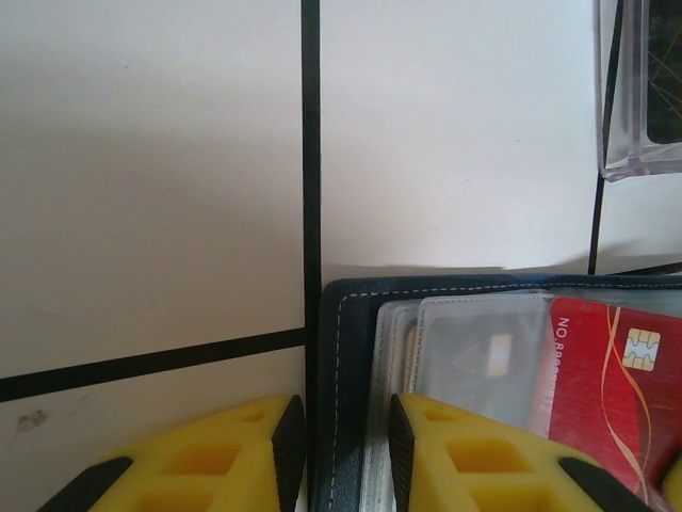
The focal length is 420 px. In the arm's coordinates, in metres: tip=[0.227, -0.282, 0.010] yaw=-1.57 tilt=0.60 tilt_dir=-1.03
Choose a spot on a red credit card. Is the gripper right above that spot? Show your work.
Red credit card: at (616, 408)
Spot straight below the gripper: (345, 412)
Gap right in the picture ≈ 0.076 m
Gap up in the picture ≈ -0.011 m
Picture right, in the arm's axes = (cos(yaw), sin(yaw)) = (cos(-1.57), sin(-1.57)) = (0.001, -1.000)
Picture up, in the arm's axes = (-sin(yaw), cos(yaw)) = (1.000, 0.001)
Move = gap right × picture right + gap up × picture up = 0.076 × (0.001, -1.000) + (-0.011) × (1.000, 0.001) = (-0.011, -0.076) m
Goal = tip + move = (0.227, -0.282) + (-0.011, -0.076) = (0.216, -0.358) m
Length of the move = √((-0.011)² + (-0.076)²) = 0.077 m
Lined up (within 0.02 m)? 0.077 ≥ 0.02, so no
